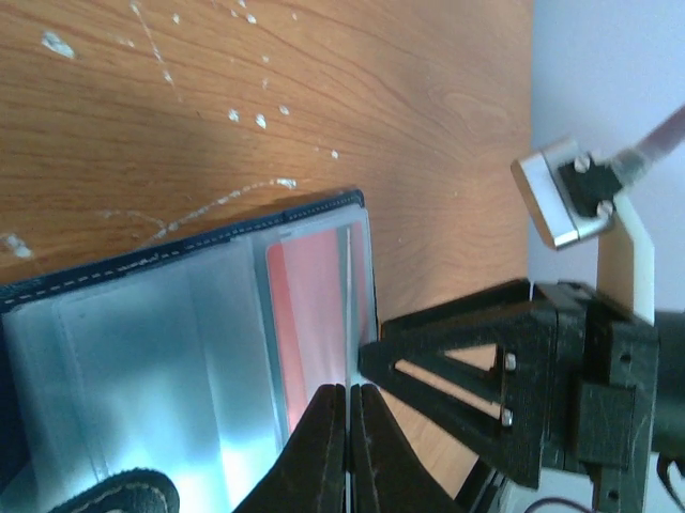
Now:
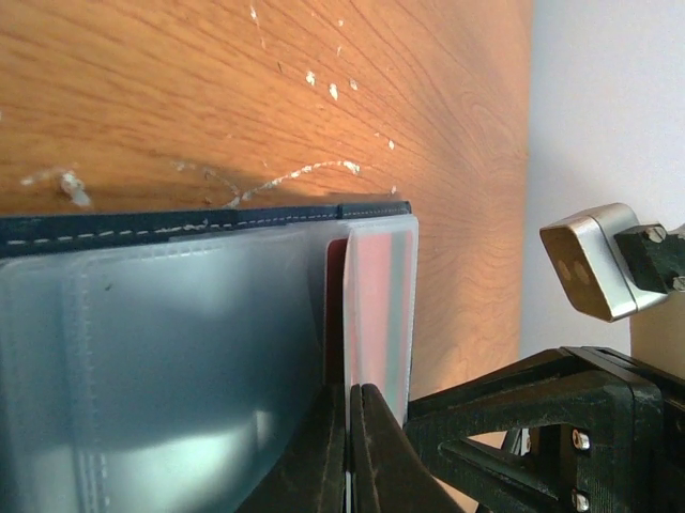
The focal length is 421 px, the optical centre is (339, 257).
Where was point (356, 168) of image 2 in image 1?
[293, 183]
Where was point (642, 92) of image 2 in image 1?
[653, 54]
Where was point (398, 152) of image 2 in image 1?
[344, 159]
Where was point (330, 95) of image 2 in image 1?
[257, 125]
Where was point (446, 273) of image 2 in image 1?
[416, 260]
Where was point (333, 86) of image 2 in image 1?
[260, 116]
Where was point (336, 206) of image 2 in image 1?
[270, 220]
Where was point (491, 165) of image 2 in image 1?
[475, 148]
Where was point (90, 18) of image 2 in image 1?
[17, 120]
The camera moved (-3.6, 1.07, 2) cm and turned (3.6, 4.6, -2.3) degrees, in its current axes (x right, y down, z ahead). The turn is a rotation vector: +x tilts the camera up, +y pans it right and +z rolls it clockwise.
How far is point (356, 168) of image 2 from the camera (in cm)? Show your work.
Match in image 1: (293, 183)
Lens distortion: small
Without the rotation = (293, 183) rotated by (-3.6, -4.6, 2.3) degrees = (262, 207)
Shift in x = 262 - 356 = -94 px
Pixels from centre = 262 - 339 = -77 px
Depth = (focal length * move right - pixels from centre * move ahead) / shift = (421 * (-3.6) - (-77) * 2) / (-94) = (-1515.6 - (-154)) / (-94) = -1361.6 / (-94) = 14.5 cm
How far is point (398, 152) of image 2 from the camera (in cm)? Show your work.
Match in image 1: (344, 159)
Lens distortion: small
Without the rotation = (344, 159) rotated by (-3.6, -4.6, 2.3) degrees = (314, 186)
Shift in x = 314 - 398 = -84 px
Pixels from centre = 314 - 339 = -25 px
Depth = (focal length * move right - pixels from centre * move ahead) / shift = (421 * (-3.6) - (-25) * 2) / (-84) = (-1515.6 - (-50)) / (-84) = -1465.6 / (-84) = 17.4 cm
